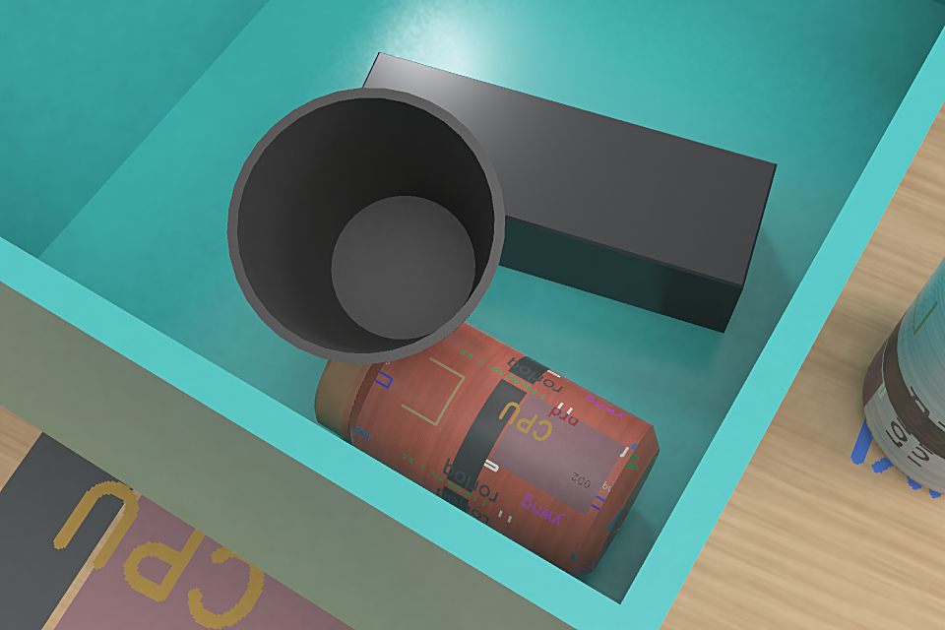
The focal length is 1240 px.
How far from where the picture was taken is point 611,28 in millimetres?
580

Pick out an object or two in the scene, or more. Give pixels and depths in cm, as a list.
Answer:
- block (607, 197): 49.0 cm

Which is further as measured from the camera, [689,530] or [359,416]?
[359,416]

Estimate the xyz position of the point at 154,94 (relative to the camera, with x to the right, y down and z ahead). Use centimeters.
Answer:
(-13.7, -9.5, 53.7)

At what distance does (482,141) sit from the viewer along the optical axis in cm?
50.2

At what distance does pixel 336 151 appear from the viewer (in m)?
0.391

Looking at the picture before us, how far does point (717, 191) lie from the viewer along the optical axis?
1.615ft

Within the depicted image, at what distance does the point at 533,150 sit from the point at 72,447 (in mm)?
214

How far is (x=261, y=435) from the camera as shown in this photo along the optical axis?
306 mm

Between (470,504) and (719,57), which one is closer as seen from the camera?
(470,504)

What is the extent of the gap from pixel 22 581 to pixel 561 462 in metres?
0.207

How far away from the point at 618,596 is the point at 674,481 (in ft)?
0.165

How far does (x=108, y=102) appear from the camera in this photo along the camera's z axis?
51.0 centimetres

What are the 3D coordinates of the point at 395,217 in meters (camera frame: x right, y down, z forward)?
(-0.027, -0.034, 0.436)

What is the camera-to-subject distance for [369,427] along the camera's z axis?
436 mm

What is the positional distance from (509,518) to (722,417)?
112 millimetres

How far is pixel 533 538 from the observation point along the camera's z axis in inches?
16.71

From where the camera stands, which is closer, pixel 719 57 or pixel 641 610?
pixel 641 610
